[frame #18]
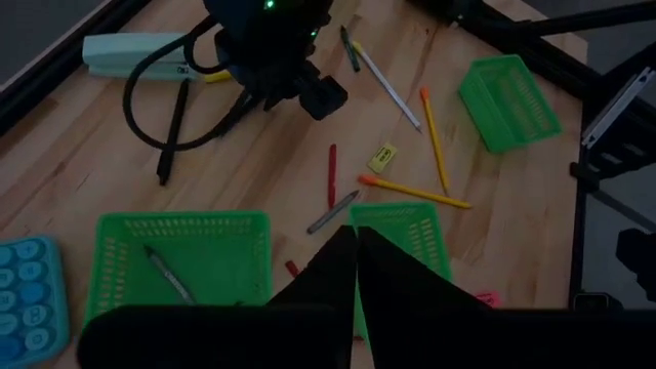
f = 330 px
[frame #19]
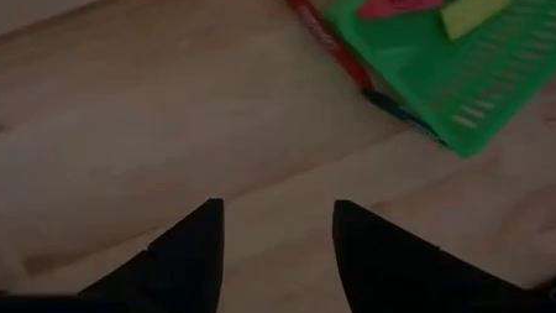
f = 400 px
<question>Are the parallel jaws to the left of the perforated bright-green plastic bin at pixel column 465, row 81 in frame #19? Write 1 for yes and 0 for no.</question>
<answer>1</answer>
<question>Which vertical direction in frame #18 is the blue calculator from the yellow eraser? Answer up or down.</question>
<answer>down</answer>
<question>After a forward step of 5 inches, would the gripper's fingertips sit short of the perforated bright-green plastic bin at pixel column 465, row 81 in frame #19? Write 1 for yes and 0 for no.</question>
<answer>1</answer>
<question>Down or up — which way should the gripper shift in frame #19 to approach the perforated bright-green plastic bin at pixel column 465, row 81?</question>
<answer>up</answer>
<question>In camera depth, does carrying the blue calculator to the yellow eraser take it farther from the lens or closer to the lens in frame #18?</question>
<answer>farther</answer>
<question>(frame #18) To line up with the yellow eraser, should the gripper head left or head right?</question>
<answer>right</answer>
